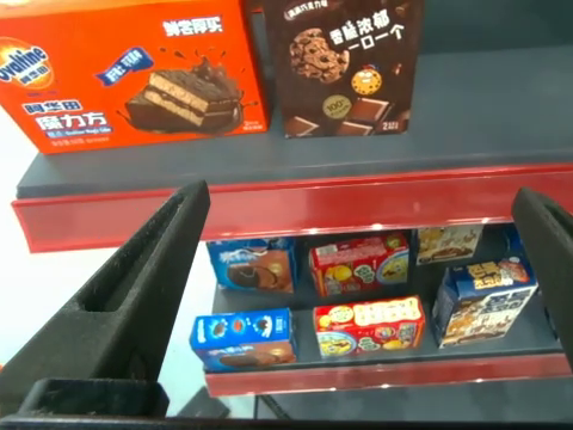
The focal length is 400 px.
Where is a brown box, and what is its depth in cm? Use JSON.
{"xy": [344, 42], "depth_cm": 22.1}
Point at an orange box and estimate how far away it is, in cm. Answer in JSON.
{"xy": [112, 73], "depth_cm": 24.4}
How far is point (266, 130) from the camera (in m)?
0.282
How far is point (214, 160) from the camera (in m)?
0.268
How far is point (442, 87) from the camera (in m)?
0.304
